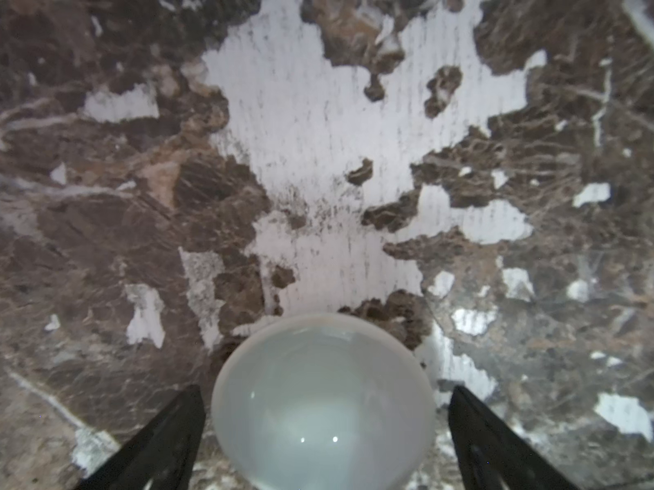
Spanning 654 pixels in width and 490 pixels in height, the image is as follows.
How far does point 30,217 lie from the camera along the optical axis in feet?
0.308

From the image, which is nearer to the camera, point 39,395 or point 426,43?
point 426,43

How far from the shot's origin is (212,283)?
9.7 centimetres

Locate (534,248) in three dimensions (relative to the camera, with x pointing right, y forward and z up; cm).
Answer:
(6.9, 9.3, -0.1)

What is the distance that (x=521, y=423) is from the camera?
0.350ft

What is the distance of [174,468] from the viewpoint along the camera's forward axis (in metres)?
0.081

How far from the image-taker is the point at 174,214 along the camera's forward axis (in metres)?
0.093

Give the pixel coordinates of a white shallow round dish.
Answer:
[323,398]

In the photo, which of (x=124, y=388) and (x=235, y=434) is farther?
(x=124, y=388)

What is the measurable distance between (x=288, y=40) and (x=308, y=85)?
13 millimetres

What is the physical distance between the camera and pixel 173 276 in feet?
0.319

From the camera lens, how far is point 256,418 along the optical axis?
0.280 feet

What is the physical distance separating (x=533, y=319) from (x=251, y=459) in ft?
0.343

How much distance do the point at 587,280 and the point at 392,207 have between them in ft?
0.234

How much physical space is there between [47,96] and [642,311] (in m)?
0.209

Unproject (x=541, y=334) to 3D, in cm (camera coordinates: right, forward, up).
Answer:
(7.7, 9.9, -3.0)

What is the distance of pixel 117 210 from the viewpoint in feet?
0.304
